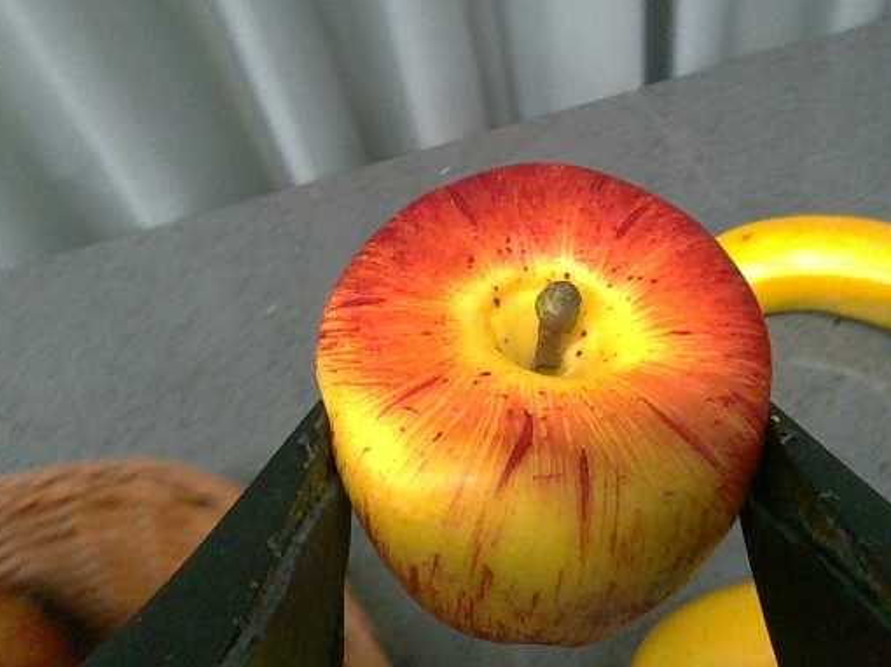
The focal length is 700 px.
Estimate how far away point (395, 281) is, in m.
0.094
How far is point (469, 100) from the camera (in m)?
0.448
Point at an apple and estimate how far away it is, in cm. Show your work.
Pixel: (542, 355)
Edge pixels: (439, 188), (660, 601)
Size in the image = sqrt((660 - 439)^2 + (601 - 188)^2) = 468 px
True size: about 6.2 cm
Distance = focal length * true size / size in the image = 700 * 6.2 / 468 = 9.3 cm
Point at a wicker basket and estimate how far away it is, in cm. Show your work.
Pixel: (84, 536)
Edge pixels: (73, 465), (73, 624)
Size in the image = 624 - 465 = 159 px
True size: about 4.9 cm
Distance = focal length * true size / size in the image = 700 * 4.9 / 159 = 21.6 cm
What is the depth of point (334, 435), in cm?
8.3
